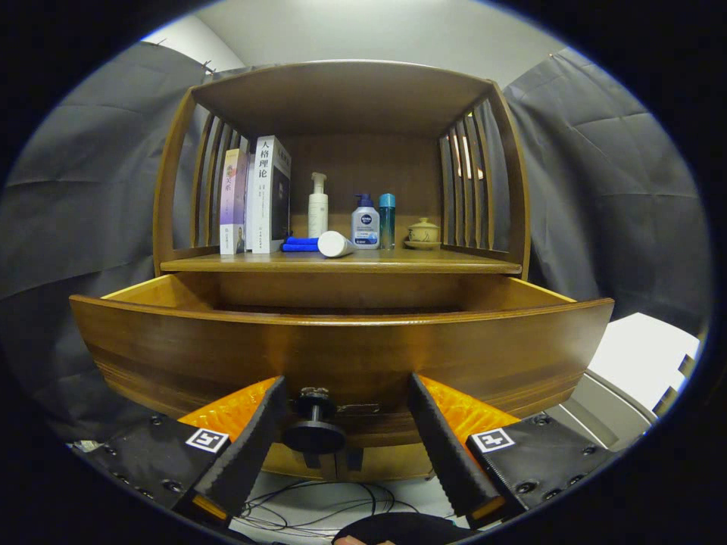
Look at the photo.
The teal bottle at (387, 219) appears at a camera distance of 21 inches.
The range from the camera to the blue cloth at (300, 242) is 18 inches.
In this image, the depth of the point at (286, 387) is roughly 5 inches.
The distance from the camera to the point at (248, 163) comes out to 16 inches.
